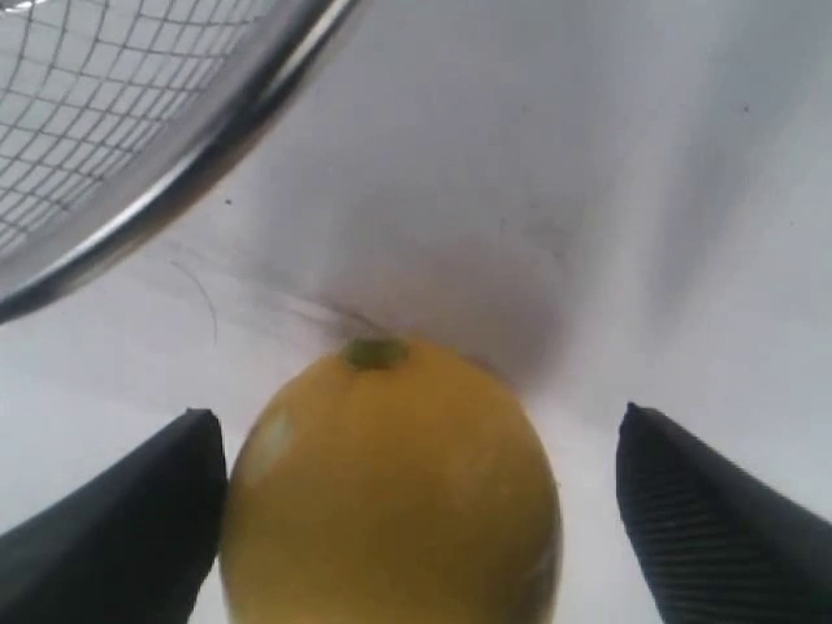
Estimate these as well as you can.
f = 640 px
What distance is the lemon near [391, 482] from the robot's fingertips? approx. 27 millimeters
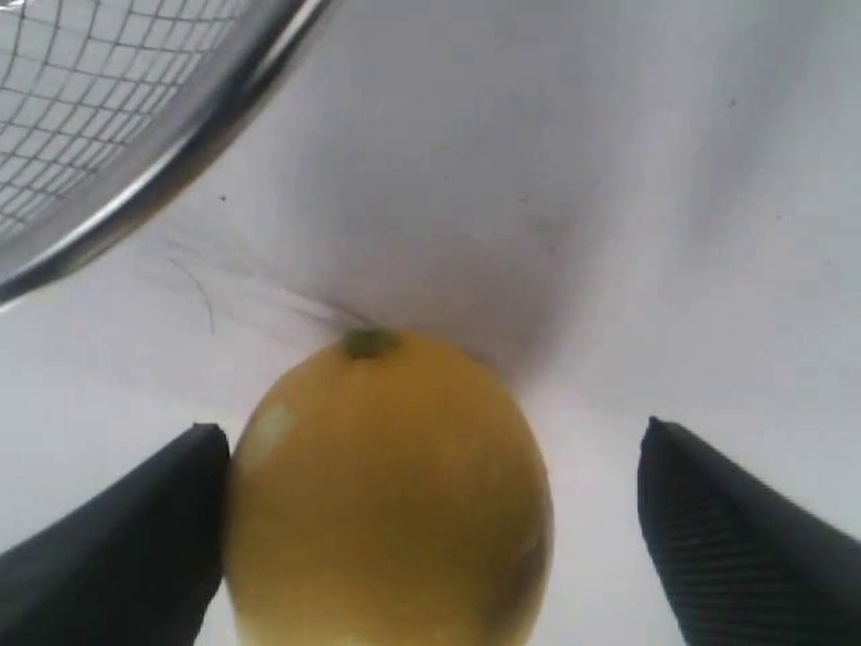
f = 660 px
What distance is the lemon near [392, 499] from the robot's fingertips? approx. 26 millimeters
